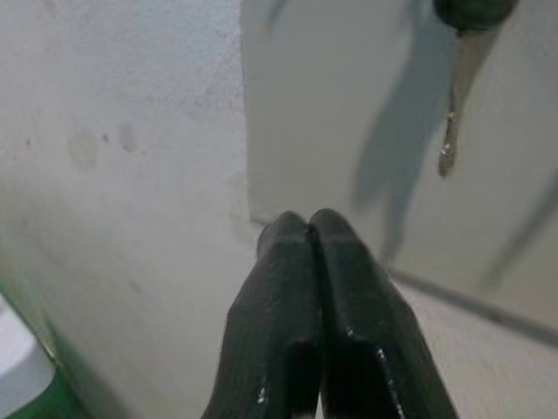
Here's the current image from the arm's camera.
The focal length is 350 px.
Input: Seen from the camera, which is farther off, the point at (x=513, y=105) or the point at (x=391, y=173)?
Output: the point at (x=391, y=173)
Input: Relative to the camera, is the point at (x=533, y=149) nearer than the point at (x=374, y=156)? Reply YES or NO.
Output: YES
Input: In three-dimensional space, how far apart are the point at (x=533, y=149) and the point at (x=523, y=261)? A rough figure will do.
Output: 5cm
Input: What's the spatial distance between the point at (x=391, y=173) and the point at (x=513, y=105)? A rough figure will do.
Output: 6cm
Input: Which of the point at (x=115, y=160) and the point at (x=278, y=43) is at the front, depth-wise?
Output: the point at (x=278, y=43)
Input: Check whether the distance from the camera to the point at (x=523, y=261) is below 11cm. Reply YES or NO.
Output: NO
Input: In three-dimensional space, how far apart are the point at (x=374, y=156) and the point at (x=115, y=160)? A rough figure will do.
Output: 28cm
